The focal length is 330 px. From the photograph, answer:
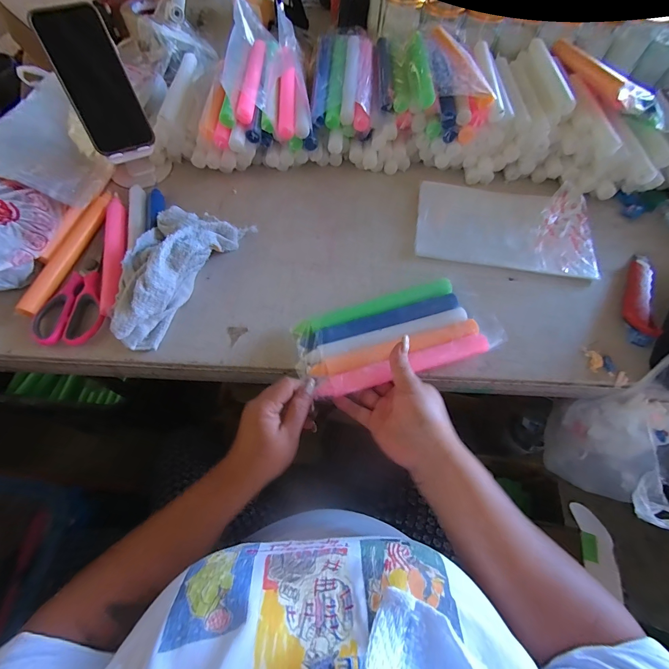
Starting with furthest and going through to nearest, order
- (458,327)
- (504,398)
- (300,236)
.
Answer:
(504,398) → (300,236) → (458,327)

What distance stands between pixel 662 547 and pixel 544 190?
3.725 feet

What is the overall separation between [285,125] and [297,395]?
0.41 meters

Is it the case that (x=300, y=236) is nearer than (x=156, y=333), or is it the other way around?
(x=156, y=333)

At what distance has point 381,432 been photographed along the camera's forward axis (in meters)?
0.33

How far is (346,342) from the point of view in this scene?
1.261 ft

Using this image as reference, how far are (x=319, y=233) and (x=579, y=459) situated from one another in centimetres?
49.5

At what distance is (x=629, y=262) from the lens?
49.8 cm

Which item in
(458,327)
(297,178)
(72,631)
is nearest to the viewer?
(72,631)

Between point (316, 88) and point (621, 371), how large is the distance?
604 millimetres

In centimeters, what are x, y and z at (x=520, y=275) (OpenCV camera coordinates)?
(26.6, -8.5, 47.2)

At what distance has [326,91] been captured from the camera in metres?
0.54

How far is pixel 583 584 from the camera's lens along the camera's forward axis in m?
0.25

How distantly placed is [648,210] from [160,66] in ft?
2.94

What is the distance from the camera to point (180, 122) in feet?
1.72

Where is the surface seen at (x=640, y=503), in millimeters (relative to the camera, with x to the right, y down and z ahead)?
(357, 197, 385)

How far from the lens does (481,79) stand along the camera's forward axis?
0.48m

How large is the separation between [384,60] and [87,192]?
525 millimetres

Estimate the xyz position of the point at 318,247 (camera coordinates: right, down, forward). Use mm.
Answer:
(-24, -127, 481)

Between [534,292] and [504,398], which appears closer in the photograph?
[534,292]

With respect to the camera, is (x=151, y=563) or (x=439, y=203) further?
(x=439, y=203)

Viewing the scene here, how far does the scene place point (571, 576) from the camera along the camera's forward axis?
25.4cm

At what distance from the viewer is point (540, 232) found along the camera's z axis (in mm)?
497
